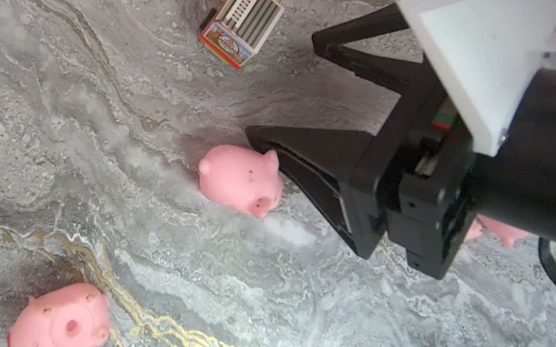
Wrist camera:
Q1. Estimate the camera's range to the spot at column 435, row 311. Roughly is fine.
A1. 300 mm

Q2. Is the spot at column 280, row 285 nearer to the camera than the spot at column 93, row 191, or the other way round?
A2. the spot at column 93, row 191

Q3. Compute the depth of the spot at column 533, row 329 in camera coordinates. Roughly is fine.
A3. 337 mm

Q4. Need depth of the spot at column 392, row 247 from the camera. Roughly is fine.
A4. 288 mm

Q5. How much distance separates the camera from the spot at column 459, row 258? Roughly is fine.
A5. 312 mm

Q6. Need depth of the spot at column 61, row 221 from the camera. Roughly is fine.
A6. 191 mm

